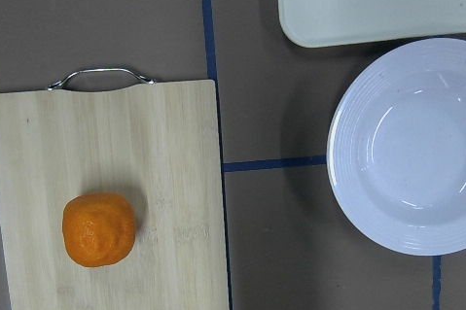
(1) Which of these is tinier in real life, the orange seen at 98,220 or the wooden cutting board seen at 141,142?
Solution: orange
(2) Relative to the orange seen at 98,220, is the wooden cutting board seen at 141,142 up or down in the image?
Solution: up
